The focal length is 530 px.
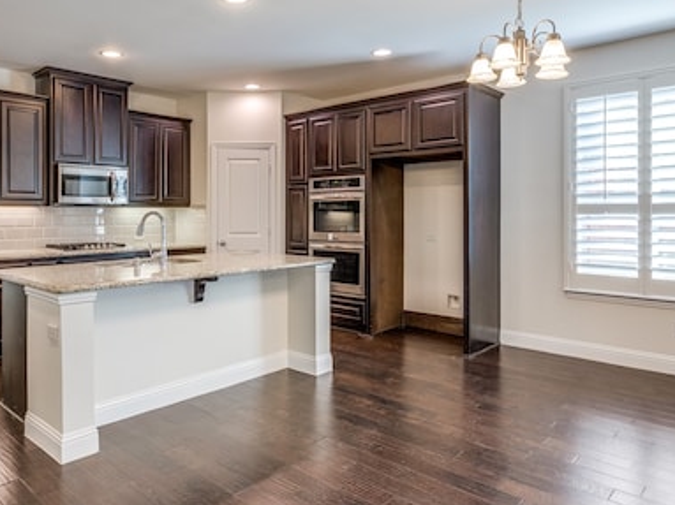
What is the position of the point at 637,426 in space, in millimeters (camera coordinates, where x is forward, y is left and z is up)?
(3504, -1785, -1033)

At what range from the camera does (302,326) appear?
4.30 metres

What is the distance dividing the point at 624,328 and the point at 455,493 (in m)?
2.85

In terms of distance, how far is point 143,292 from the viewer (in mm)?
3331

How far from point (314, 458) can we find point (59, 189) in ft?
12.3

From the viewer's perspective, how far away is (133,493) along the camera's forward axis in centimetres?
247

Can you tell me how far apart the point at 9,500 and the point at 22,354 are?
3.39ft

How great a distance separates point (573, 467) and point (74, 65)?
5.07 metres

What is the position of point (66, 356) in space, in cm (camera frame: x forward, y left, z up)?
(273, 144, -55)

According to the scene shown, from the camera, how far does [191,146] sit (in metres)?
6.32

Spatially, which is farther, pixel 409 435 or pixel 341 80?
pixel 341 80

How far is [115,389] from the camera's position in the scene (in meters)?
3.25

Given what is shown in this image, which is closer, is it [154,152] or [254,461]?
[254,461]

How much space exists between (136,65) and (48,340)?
313 centimetres

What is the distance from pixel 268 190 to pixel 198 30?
247cm

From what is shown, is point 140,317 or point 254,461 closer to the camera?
point 254,461

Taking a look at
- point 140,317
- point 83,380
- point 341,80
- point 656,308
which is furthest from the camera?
point 341,80

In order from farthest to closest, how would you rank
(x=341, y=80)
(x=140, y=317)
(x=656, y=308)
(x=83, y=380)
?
1. (x=341, y=80)
2. (x=656, y=308)
3. (x=140, y=317)
4. (x=83, y=380)

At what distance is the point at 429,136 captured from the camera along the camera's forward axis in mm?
5009

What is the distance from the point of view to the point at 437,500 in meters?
2.54

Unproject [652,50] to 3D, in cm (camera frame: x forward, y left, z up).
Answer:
(441, -252, 165)

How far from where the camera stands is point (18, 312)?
3.12 metres

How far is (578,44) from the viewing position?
458 centimetres
